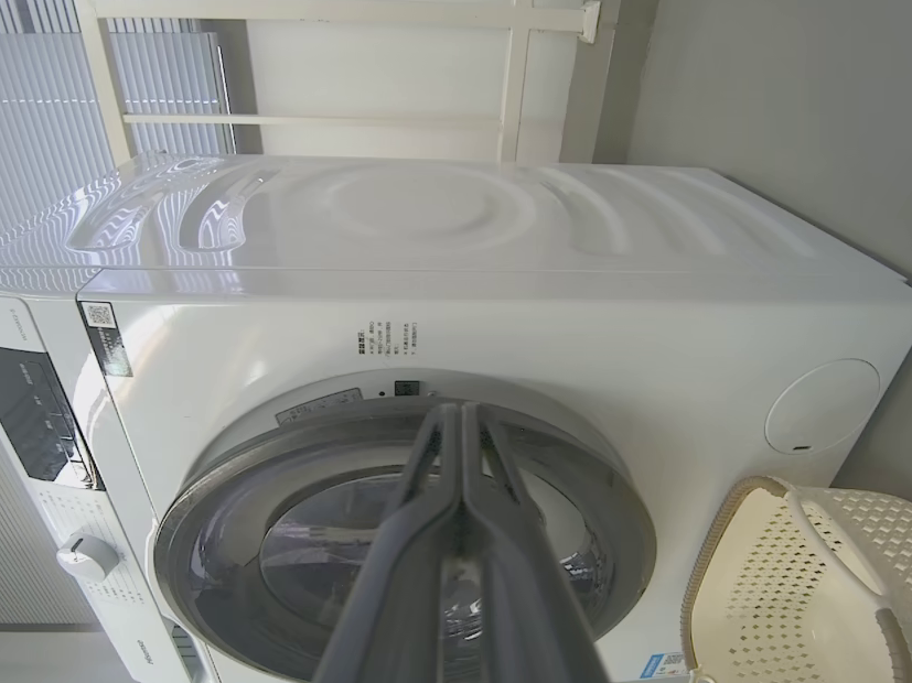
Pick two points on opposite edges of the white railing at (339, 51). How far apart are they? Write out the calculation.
Physical span ≈ 82.0 cm
Endpoints: (86, 51), (527, 51)
Span in the image = 527 - 86 = 441 px
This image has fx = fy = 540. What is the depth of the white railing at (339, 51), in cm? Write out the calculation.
Distance from the camera = focal length · physical span / span in the image = 540 · 82.0 / 441 = 100.4 cm
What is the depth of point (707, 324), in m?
0.404
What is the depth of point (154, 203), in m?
0.542
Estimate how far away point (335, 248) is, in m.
0.454
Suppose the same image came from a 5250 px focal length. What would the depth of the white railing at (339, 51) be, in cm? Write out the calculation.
Distance from the camera = focal length · physical span / span in the image = 5250 · 82.0 / 441 = 976.2 cm
